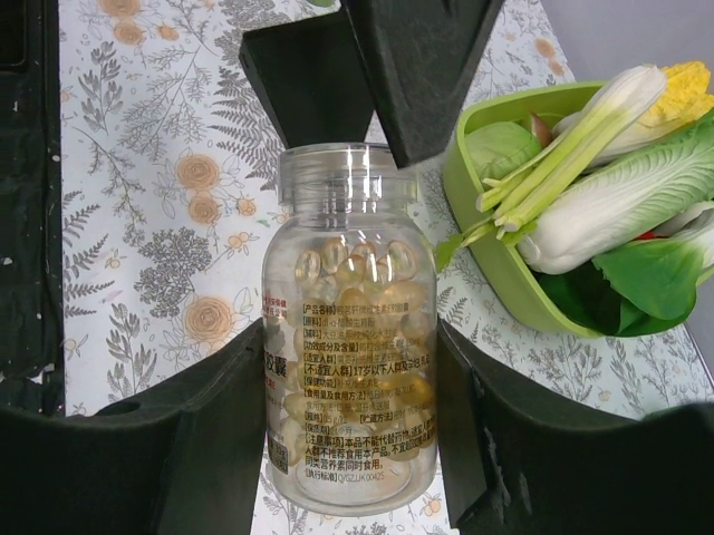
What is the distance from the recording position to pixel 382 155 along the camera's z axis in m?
0.11

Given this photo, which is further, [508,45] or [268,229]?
[508,45]

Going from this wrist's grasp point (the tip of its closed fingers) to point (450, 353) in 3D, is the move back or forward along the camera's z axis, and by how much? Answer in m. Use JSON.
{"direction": "back", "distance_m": 0.035}

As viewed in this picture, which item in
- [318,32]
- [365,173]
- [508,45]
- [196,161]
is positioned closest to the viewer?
[365,173]

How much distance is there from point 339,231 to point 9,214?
0.37 m

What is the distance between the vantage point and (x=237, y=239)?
16.15 inches

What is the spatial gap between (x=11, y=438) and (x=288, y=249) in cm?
7.8

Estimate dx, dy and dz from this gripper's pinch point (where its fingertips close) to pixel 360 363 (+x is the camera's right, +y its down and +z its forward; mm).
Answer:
(2, 3, -43)

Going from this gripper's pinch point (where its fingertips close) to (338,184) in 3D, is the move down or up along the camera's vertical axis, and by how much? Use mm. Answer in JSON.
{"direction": "up", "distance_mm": 41}

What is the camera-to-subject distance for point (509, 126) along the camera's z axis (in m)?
0.45

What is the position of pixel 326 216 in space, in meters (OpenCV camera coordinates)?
(-0.008, -0.014, 0.111)

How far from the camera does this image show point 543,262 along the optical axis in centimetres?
39.9

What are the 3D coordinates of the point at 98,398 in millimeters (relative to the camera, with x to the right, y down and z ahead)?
(-196, 96, 329)

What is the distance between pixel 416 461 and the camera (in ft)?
0.38

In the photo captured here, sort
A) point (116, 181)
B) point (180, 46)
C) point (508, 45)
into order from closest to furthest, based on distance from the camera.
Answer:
point (116, 181) < point (180, 46) < point (508, 45)

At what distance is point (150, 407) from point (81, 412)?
0.31 m

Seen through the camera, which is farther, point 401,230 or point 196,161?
point 196,161

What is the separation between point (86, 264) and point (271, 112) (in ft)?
0.89

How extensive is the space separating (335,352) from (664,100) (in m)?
0.57

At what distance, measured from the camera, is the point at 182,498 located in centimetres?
6.9

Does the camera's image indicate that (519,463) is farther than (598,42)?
No

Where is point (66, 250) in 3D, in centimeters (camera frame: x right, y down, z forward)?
(-24.0, -1.8, 35.7)

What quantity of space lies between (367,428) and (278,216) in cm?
34.9

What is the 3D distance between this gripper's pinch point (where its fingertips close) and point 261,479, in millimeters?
257

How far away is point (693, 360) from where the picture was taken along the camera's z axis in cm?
55.9

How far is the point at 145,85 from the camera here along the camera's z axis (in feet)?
1.43

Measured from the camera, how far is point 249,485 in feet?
0.36
